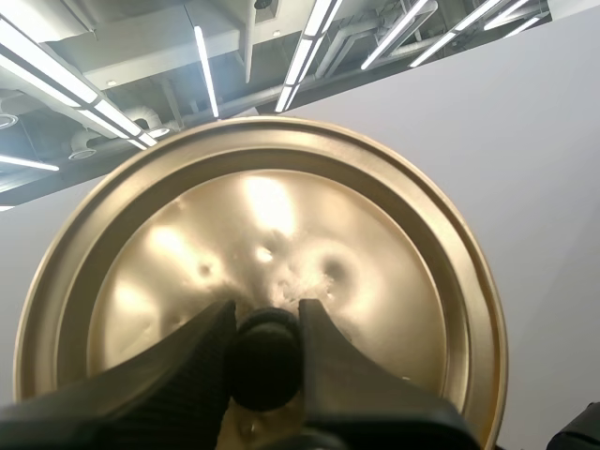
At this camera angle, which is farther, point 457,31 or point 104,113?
point 457,31

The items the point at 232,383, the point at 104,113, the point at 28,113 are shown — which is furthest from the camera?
the point at 28,113

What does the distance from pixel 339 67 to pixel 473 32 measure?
135.5cm

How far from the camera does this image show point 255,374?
4.46 inches

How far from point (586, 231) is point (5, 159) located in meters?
3.584

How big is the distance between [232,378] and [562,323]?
1.995 feet

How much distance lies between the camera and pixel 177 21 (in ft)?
7.985

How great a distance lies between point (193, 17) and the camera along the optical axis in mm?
2443

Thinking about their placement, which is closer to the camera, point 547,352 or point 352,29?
point 547,352

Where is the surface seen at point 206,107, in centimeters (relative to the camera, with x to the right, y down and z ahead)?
(-94.3, -110.3, 342.9)

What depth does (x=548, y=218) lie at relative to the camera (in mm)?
528

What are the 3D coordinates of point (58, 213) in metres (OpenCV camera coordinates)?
(-0.268, -0.012, 0.389)

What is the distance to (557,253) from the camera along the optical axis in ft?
1.756

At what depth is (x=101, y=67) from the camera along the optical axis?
8.818 feet

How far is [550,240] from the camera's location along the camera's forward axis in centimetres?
53.1

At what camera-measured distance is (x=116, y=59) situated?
2.661m

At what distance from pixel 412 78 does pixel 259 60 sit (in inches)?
130.38

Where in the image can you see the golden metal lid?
(281, 217)
